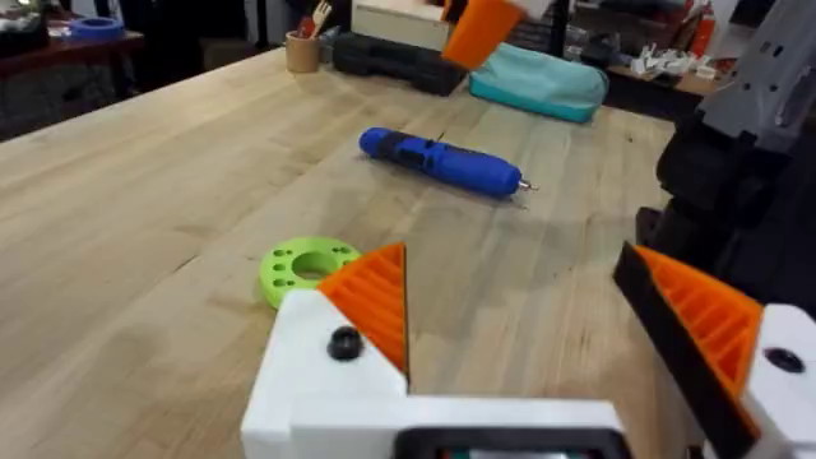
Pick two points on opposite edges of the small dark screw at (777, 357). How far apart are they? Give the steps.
Real size ≈ 1.2 cm
Opposite edges: (763, 352), (803, 366)
Size in the image = √((803 - 763)² + (366 - 352)²) = 42 px
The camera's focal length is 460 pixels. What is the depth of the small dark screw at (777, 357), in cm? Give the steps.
Distance from the camera = focal length · real size / size in the image = 460 · 1.2 / 42 = 13.1 cm
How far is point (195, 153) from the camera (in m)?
0.554
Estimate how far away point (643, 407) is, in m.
0.339
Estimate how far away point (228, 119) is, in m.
0.643
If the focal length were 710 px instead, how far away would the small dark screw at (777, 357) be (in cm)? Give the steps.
Distance from the camera = focal length · real size / size in the image = 710 · 1.2 / 42 = 20.3 cm
